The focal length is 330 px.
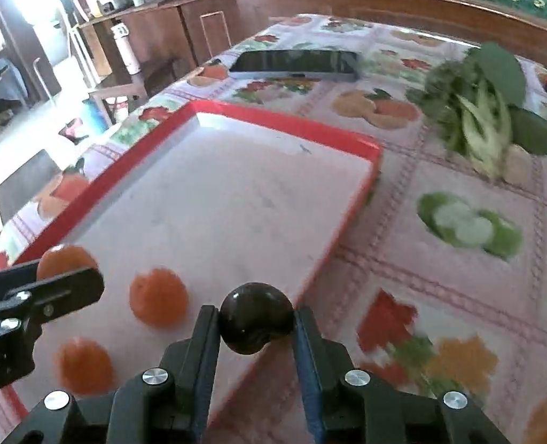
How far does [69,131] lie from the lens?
190.0 centimetres

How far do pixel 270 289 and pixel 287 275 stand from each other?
86mm

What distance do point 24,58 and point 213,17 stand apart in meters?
2.725

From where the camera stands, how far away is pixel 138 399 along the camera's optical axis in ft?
0.211

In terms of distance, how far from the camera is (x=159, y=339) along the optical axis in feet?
0.600

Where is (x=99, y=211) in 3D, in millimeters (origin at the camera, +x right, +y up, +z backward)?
(-153, 10, -262)

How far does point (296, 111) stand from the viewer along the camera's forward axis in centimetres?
32.7

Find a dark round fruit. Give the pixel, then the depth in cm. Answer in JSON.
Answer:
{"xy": [256, 318], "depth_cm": 11.1}

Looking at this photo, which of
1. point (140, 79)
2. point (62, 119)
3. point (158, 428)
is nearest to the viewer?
point (158, 428)

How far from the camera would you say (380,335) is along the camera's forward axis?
0.560ft

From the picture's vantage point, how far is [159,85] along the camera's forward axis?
4.254 feet

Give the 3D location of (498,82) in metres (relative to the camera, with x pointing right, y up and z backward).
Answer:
(0.234, 0.144, -0.257)

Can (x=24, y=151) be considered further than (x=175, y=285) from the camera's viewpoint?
Yes

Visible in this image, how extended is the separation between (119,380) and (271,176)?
0.616 ft

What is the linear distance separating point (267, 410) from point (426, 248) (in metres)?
0.141

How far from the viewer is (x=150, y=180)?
0.927 feet

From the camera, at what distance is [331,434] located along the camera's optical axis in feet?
0.204

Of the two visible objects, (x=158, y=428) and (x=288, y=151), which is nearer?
(x=158, y=428)
